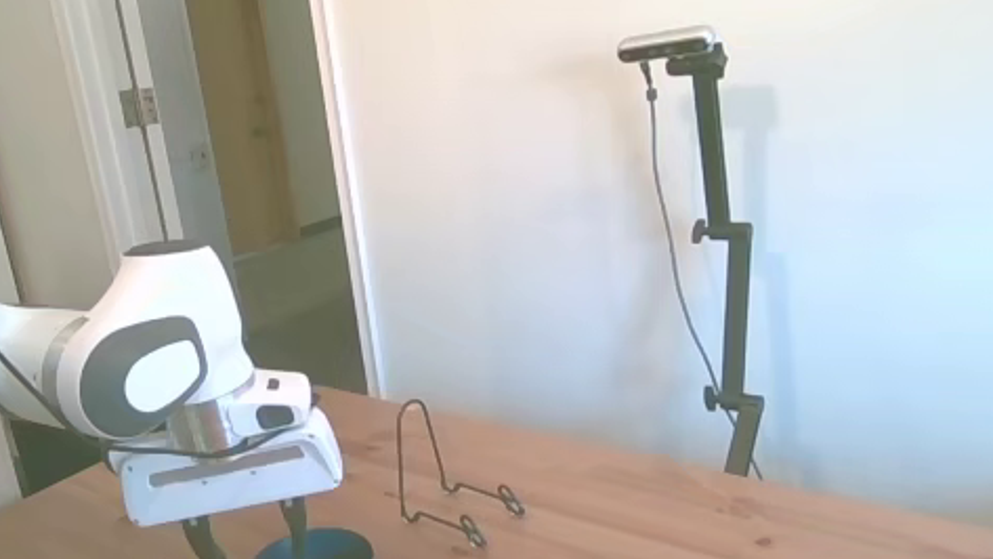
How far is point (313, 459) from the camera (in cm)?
74.6
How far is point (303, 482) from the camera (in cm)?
75.3
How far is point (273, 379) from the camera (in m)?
0.752
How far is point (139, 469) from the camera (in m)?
0.739
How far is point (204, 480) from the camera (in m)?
0.746
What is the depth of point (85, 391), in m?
0.595
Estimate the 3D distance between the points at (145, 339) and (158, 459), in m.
0.167
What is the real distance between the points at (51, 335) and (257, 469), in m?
0.219
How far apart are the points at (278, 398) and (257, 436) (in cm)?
3.9
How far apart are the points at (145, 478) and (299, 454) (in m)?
0.138
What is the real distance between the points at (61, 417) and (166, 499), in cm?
16.5
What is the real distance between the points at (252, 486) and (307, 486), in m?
0.049
